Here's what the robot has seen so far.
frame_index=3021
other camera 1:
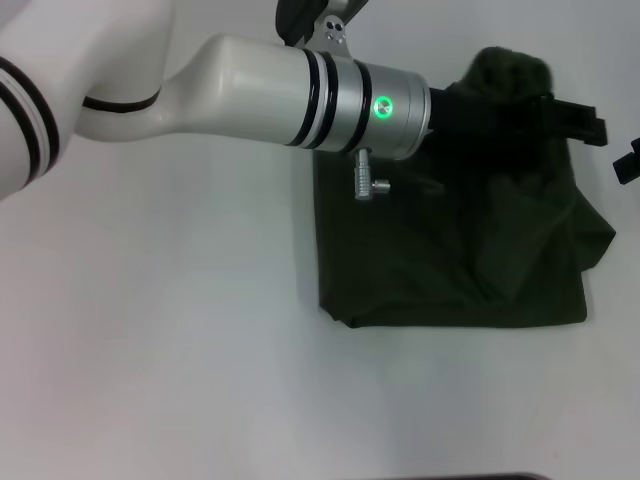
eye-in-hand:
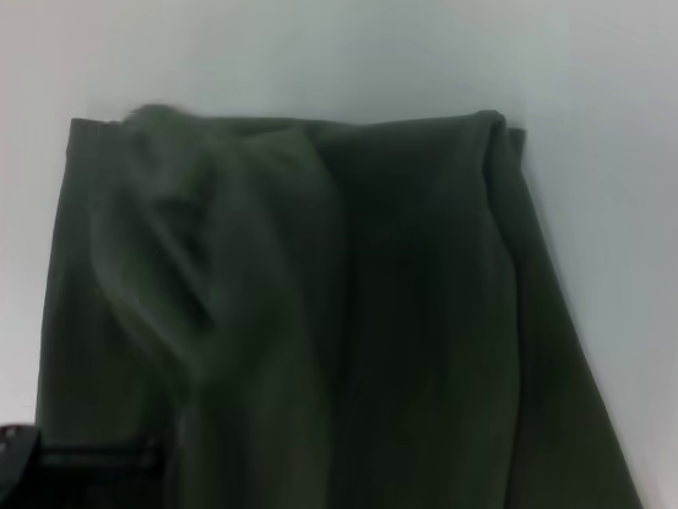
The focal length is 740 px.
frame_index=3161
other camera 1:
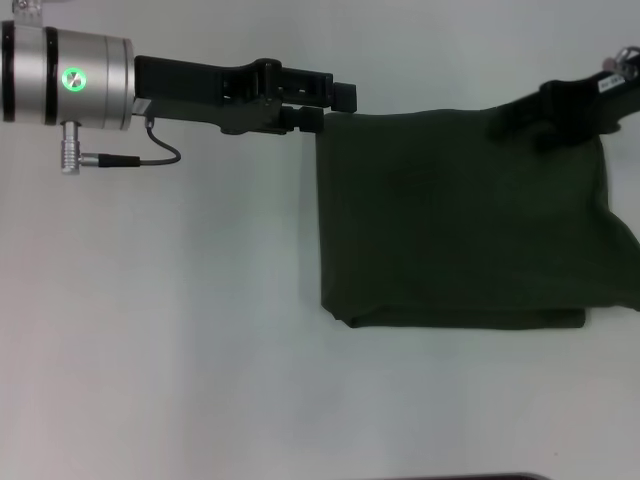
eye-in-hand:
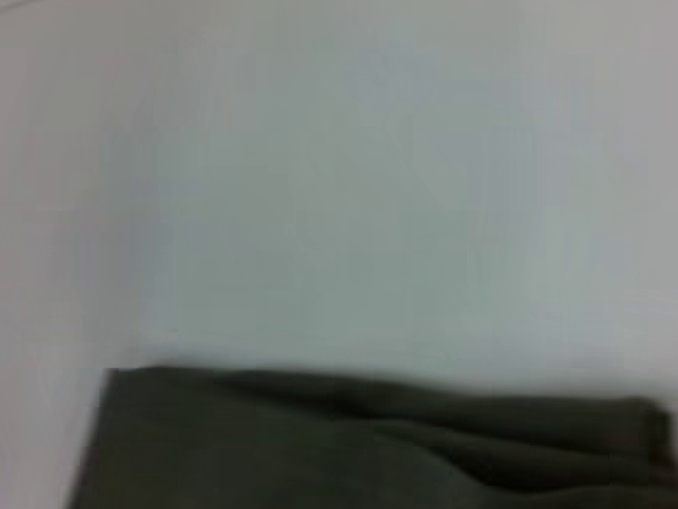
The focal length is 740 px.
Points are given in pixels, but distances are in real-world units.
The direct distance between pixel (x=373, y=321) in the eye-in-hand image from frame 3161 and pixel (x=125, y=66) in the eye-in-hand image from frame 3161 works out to 8.7 inches.
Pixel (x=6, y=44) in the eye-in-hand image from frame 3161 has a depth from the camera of 18.9 inches.
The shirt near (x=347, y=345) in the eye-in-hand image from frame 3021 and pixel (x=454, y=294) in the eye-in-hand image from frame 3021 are 2.0 inches apart.
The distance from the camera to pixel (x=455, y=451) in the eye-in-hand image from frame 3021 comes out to 11.3 inches.
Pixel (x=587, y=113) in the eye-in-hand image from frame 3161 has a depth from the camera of 10.6 inches.
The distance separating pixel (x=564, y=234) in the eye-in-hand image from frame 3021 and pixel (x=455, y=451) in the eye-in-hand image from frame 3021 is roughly 3.7 inches.
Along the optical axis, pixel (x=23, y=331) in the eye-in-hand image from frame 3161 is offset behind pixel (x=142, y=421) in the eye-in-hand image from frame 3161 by 2.5 inches.
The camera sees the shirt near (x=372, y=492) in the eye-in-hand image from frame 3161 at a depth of 10.1 inches.
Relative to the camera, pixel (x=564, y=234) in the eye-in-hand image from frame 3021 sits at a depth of 10.9 inches.
